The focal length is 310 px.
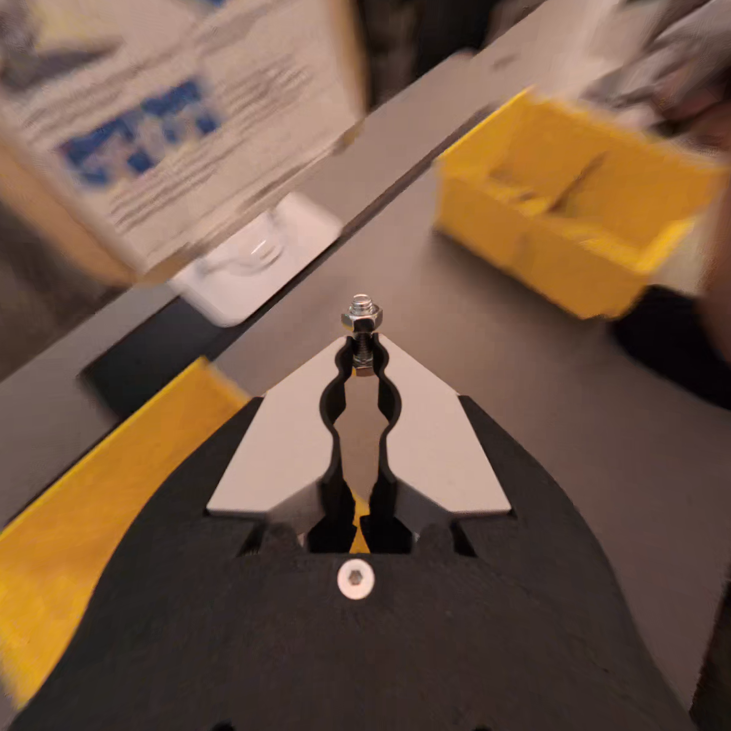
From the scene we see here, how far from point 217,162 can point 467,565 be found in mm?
347

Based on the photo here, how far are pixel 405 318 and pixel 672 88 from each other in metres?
0.295

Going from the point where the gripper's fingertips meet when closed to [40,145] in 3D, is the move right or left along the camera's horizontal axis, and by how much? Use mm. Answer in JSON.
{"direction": "left", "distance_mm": 217}

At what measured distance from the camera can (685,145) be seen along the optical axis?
21.87 inches

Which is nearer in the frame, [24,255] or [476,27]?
[476,27]

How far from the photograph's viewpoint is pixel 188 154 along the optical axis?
261mm

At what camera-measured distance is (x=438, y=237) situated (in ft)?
1.557

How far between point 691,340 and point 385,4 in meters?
3.213

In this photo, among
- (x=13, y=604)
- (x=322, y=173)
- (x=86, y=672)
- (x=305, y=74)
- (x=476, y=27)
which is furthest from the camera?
(x=476, y=27)

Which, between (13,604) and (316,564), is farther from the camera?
(13,604)

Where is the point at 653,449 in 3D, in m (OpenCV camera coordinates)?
(0.329, 0.096, 0.350)

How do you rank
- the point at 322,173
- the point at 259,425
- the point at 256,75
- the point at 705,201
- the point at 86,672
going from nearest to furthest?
the point at 86,672, the point at 259,425, the point at 256,75, the point at 705,201, the point at 322,173

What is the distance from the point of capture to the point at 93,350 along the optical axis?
399 mm

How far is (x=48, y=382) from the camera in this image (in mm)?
382

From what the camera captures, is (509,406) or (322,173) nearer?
(509,406)

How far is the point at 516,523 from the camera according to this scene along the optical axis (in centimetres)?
6.2

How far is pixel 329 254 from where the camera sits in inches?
18.26

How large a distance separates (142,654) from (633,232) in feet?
2.111

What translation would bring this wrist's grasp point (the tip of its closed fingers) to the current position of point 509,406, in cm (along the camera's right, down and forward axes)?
(17.5, 6.3, 21.8)

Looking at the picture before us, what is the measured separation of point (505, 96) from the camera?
24.26 inches

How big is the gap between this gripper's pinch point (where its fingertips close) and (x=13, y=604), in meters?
0.323

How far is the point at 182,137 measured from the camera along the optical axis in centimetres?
25.4

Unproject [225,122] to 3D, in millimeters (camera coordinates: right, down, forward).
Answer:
(-123, -214, 270)

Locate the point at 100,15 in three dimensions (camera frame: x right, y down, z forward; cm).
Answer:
(-17.2, -22.7, 19.9)

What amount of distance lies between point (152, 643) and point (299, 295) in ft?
1.372

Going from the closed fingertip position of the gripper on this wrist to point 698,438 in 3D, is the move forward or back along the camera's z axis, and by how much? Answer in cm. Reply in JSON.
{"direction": "forward", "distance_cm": 20.2}

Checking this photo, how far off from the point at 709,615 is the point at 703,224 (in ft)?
1.761
